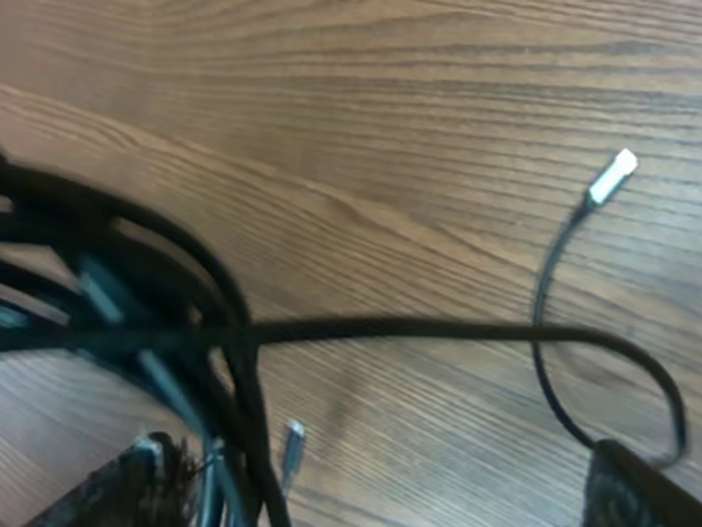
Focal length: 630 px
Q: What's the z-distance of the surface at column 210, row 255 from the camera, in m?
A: 0.429
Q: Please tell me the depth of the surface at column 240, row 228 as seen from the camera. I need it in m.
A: 0.429
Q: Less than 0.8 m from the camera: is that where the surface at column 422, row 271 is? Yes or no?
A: Yes
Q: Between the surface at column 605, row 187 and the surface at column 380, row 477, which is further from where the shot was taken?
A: surface at column 380, row 477
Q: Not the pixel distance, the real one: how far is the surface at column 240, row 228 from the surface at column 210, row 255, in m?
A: 0.026
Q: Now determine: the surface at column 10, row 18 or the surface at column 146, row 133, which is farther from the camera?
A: surface at column 10, row 18
